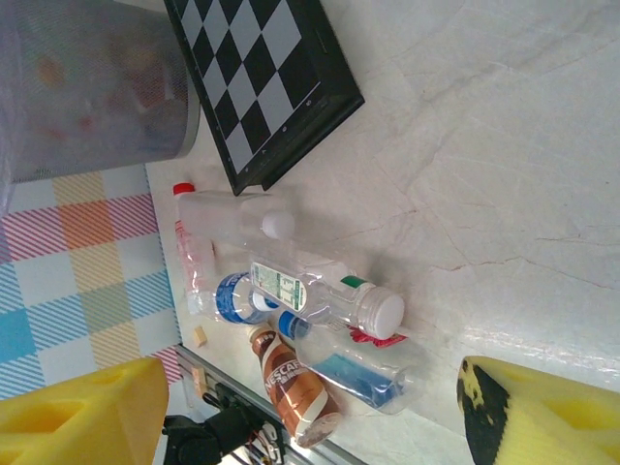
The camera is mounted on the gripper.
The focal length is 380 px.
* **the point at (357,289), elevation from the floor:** 1.5 in
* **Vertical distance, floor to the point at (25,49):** 7.7 in
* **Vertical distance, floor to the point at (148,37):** 2.1 in
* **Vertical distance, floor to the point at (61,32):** 6.2 in
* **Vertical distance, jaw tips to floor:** 7.9 in
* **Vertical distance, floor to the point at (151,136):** 2.7 in
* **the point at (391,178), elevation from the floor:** 0.0 in
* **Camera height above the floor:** 9.9 in
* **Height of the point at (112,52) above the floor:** 4.2 in
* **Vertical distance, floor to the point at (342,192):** 0.0 in
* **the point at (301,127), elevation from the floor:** 1.5 in
